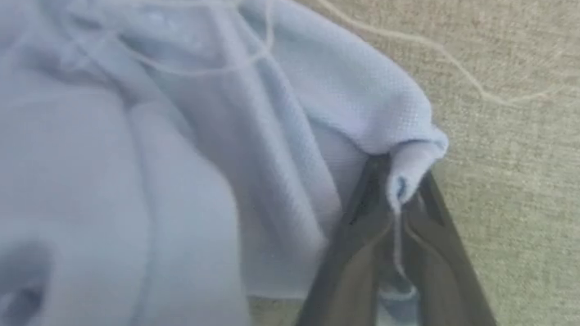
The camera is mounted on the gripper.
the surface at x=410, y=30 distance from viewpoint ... 8.6 centimetres.
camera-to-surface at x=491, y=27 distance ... 8.2 centimetres.
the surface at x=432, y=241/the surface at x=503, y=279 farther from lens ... The surface at x=503, y=279.
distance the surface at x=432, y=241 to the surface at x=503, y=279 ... 3.9 centimetres.
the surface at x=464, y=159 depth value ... 8.9 centimetres.
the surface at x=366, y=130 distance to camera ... 9.2 centimetres.
